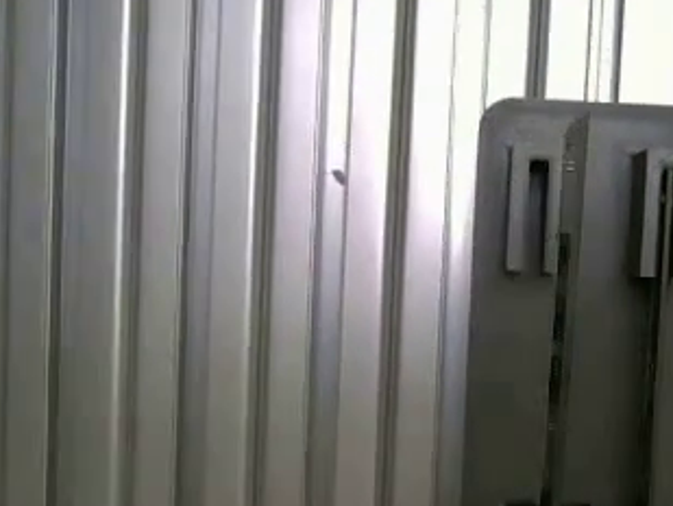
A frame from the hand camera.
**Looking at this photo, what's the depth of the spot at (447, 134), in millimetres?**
259

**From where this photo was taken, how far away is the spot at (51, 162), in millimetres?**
277

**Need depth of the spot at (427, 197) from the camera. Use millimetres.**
260

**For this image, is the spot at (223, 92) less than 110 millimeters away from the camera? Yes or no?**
no

